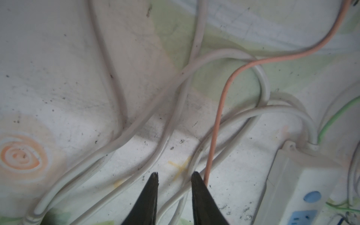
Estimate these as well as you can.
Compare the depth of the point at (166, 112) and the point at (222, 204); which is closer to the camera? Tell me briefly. The point at (166, 112) is in front.
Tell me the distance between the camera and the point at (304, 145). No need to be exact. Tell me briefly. That's 14 centimeters.
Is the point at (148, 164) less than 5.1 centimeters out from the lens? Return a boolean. false
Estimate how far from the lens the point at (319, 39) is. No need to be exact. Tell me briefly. Maybe 12 centimeters.
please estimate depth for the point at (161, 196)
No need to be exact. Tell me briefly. Somewhere near 14 centimeters.
